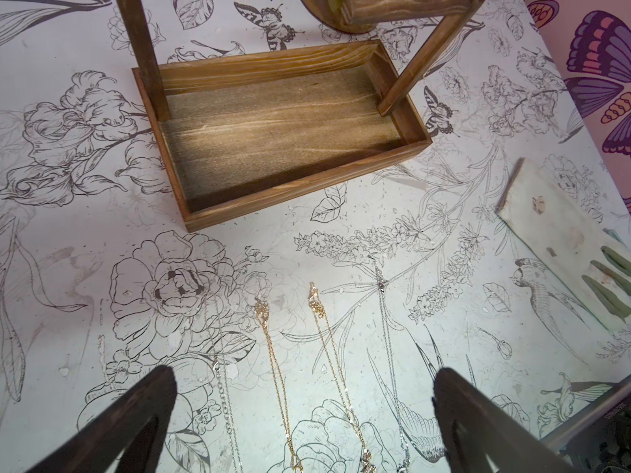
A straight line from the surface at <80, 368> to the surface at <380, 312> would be 276mm long.
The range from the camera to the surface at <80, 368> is 206mm.
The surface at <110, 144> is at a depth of 251mm.
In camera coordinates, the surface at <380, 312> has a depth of 300mm.
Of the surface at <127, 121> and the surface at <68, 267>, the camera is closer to the surface at <68, 267>.
